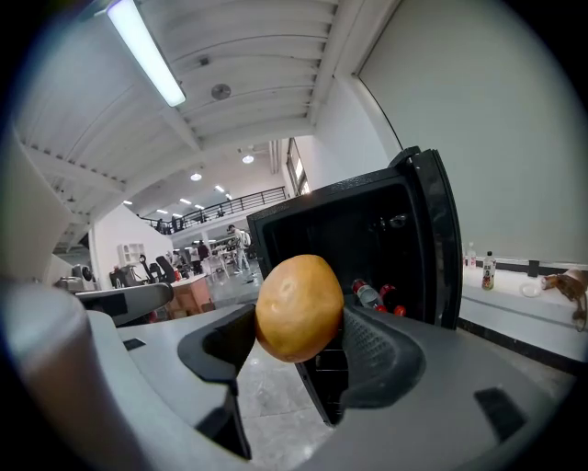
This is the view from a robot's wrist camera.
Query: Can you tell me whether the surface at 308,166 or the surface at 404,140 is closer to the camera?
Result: Comparing how far the surface at 308,166 and the surface at 404,140 are from the camera, the nearer is the surface at 404,140.
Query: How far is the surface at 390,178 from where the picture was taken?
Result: From where the picture was taken, the surface at 390,178 is about 9 in away.
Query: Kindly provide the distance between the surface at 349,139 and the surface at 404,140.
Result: A string stretched from the surface at 349,139 to the surface at 404,140 would measure 27 in.
